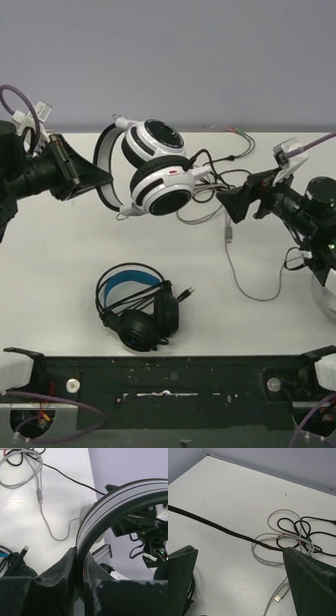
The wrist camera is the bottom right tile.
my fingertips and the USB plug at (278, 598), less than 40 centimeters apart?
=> yep
